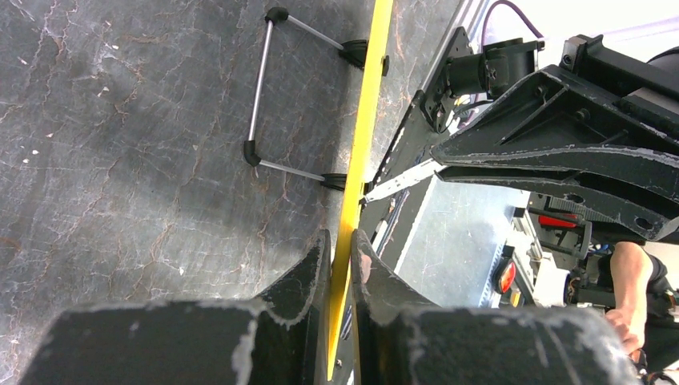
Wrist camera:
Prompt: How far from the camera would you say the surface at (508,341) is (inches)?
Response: 1.3 inches

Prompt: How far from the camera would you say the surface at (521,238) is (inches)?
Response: 34.5 inches

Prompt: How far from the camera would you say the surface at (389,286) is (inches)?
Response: 3.4 inches

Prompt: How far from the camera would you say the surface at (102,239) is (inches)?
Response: 9.8 inches

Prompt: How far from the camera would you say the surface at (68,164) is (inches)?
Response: 9.1 inches

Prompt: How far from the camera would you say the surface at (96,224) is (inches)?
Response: 9.7 inches

